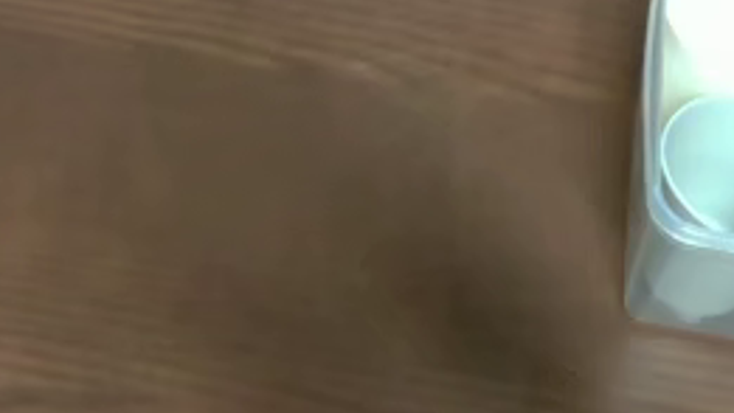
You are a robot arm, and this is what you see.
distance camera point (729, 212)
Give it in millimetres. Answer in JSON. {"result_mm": 411}
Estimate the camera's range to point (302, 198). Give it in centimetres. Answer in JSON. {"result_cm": 45.1}
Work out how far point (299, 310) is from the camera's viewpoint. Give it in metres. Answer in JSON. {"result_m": 0.420}
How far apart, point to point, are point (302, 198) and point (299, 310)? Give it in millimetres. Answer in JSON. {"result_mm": 60}
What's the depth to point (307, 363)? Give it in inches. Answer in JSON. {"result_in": 16.0}
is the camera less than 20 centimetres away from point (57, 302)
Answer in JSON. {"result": false}
